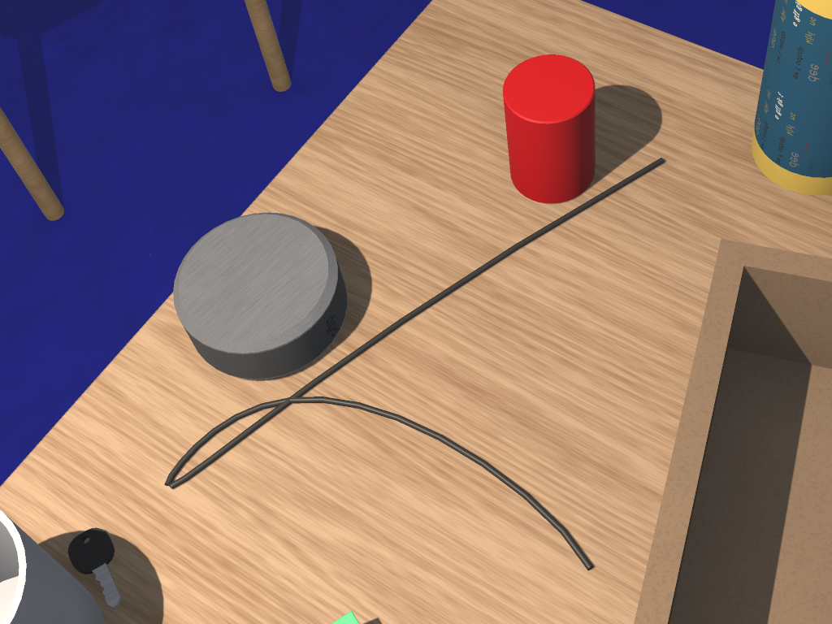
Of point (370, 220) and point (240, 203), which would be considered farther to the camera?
point (240, 203)

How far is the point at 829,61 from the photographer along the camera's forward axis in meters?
0.542

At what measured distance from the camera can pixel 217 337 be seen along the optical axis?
1.907 feet

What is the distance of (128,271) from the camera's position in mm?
1624

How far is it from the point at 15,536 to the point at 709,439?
1.014 feet

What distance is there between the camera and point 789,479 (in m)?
0.540

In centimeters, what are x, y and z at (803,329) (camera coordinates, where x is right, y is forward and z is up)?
(17.8, 54.6, -0.8)

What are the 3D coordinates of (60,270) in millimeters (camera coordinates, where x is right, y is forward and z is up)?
(-490, 1640, 57)

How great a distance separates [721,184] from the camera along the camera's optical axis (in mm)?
634

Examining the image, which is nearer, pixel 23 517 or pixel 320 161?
pixel 23 517

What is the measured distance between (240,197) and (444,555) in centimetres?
118.6

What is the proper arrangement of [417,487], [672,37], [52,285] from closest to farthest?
[417,487] → [672,37] → [52,285]

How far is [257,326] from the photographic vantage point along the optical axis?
0.582 m

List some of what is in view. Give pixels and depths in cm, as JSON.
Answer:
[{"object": "cylinder", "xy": [550, 127], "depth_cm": 58.8}, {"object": "can", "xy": [261, 296], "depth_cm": 59.1}]

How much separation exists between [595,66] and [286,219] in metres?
0.210

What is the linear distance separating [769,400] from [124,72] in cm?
146.5

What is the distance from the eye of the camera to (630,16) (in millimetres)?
1756

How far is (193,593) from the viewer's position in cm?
55.0
